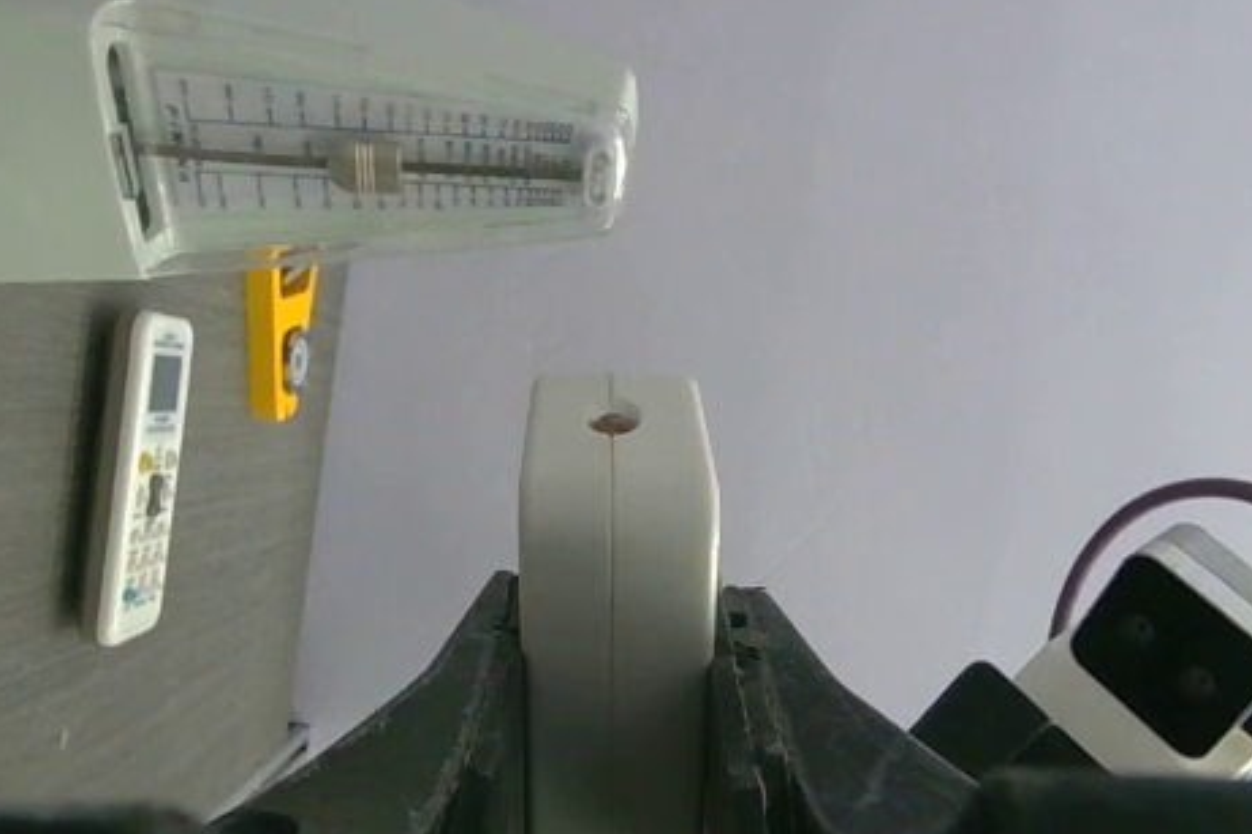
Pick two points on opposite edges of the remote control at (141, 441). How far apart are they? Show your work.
True size ≈ 13.0 cm
Endpoints: (119, 641), (156, 314)
Size in the image = √((156 − 119)² + (641 − 314)²) = 329 px
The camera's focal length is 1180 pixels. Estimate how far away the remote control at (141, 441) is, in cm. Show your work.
Depth = focal length × true size / size in the image = 1180 × 13.0 / 329 = 46.6 cm
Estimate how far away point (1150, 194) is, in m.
0.869
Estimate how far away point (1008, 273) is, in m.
0.869
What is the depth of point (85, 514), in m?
0.462
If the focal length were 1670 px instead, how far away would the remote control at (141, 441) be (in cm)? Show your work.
Depth = focal length × true size / size in the image = 1670 × 13.0 / 329 = 66.0 cm
